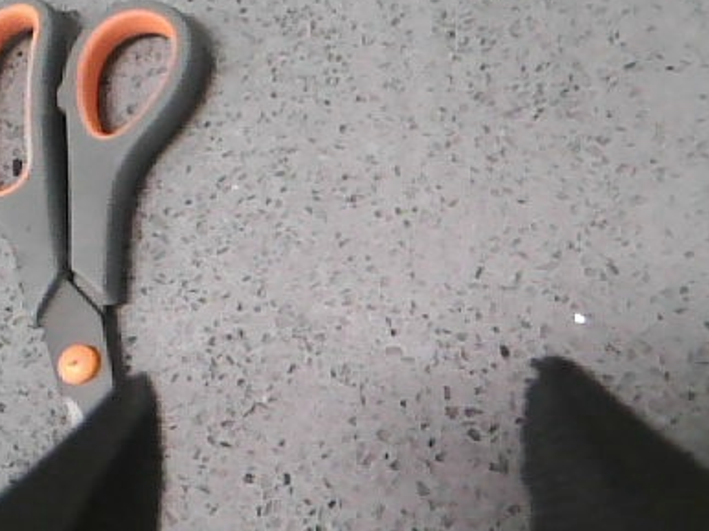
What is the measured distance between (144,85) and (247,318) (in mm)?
84

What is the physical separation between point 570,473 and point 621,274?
131 millimetres

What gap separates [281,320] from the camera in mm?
232

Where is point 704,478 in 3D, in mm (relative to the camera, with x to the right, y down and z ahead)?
(33, 20, 87)

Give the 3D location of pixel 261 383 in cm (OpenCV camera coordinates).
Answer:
(-2.3, 2.9, 22.7)

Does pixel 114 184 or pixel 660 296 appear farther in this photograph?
pixel 114 184

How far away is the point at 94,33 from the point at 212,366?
10.8cm

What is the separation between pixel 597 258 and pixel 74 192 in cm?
14.0

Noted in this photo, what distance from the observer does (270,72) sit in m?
0.26

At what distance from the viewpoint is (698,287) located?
217mm

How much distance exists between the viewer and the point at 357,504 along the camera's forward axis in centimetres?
21.2

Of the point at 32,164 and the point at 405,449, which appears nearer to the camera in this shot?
the point at 405,449

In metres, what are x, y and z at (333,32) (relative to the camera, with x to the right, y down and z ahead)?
(-0.006, -0.070, 0.264)

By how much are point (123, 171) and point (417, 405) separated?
0.10 metres

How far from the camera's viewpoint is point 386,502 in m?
0.21

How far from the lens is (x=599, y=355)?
8.46 inches

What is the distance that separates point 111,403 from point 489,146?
0.520 feet

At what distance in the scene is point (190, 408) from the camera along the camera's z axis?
228mm

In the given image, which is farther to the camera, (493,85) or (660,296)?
(493,85)

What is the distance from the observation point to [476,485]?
209 millimetres

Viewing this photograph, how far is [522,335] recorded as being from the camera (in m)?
0.22
